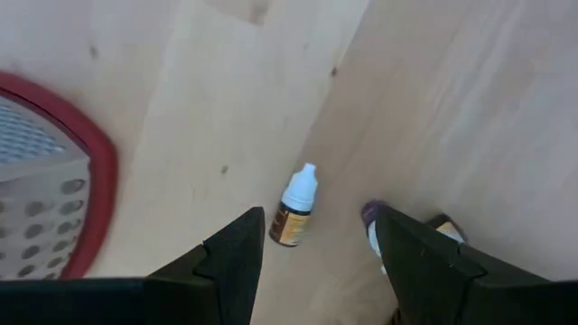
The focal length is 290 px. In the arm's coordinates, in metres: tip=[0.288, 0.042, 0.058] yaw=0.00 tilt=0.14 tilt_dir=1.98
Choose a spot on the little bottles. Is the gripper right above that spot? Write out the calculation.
Little bottles: pixel (293, 210)
Where the gripper would land: (316, 182)
Offset right in the picture: about -0.012 m
Offset up in the picture: about -0.015 m
Picture right, in the arm's axes = (cos(yaw), sin(yaw)) = (cos(0.00), sin(0.00)) = (1.000, 0.000)
Picture up, in the arm's axes = (-sin(yaw), cos(yaw)) = (0.000, 1.000)
Move = offset right * picture right + offset up * picture up = -0.012 * (1.000, 0.000) + (-0.015) * (0.000, 1.000) = (-0.012, -0.015) m
Goal = tip + move = (0.288, 0.042) + (-0.012, -0.015) = (0.276, 0.027) m
Length of the move = sqrt((-0.012)^2 + (-0.015)^2) = 0.019 m
Lined up (within 0.02 m)? 0.019 < 0.02, so yes
